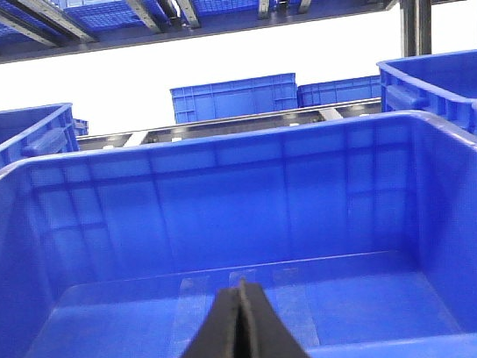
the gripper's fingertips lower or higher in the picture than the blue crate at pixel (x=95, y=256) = Lower.
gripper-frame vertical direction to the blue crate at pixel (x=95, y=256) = Down.
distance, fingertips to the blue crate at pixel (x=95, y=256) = 16.4 inches.
